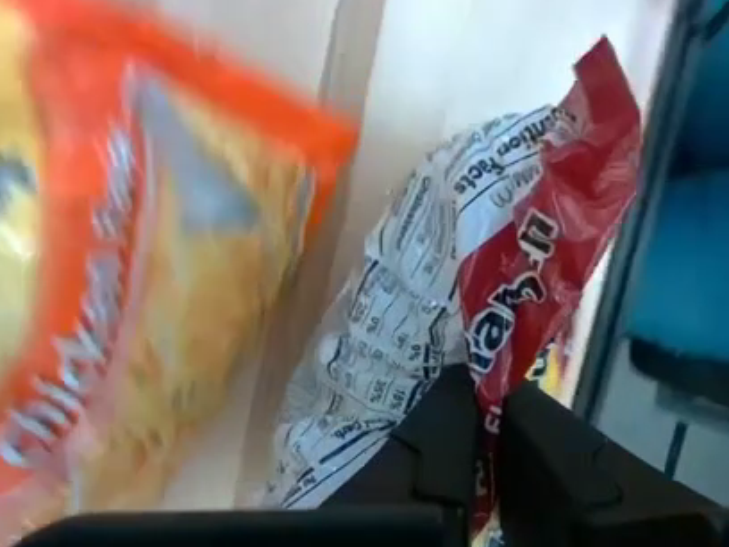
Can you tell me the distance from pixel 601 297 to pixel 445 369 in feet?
0.58

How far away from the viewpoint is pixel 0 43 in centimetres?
11.1

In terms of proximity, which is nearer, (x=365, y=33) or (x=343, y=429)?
(x=343, y=429)

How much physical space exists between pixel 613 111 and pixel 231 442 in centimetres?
14.0

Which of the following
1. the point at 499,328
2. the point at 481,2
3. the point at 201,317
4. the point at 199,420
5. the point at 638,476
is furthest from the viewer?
the point at 481,2

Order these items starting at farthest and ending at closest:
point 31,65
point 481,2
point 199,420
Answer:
point 481,2 > point 199,420 > point 31,65

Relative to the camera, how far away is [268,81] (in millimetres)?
156

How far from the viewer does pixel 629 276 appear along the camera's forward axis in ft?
0.83

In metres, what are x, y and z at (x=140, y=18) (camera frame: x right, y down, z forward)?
(-0.048, -0.055, 0.132)

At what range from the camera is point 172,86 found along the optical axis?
0.435 feet

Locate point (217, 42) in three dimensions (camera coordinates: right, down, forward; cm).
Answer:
(-3.7, -5.9, 15.4)

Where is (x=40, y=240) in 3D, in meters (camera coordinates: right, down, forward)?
(-0.059, -0.006, 0.113)

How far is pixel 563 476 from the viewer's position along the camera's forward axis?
2.47 inches

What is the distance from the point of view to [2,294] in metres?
0.11

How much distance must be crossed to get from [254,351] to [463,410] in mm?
101

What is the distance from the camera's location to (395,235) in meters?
0.12

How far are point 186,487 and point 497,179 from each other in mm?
130

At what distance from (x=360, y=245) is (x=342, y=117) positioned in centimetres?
4.0

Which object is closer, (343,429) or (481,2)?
(343,429)

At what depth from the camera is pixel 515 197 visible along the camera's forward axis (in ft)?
0.32

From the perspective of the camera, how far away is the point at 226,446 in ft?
0.58

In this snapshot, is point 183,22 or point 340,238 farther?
point 340,238

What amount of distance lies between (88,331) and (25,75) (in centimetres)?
4.8
